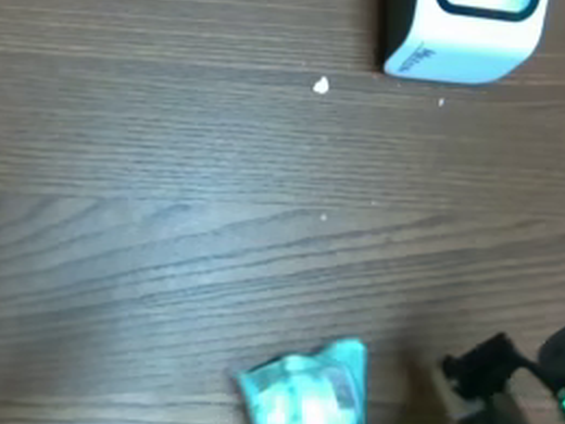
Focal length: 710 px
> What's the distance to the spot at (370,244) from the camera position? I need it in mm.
487 mm, roughly.
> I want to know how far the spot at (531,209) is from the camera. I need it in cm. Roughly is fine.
I'd say 53 cm.
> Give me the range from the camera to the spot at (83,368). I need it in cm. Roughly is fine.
Its depth is about 42 cm.
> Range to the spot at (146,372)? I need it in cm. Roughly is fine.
43 cm, roughly.
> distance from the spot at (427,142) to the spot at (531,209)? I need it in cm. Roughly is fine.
About 9 cm.
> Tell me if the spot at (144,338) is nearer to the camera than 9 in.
no
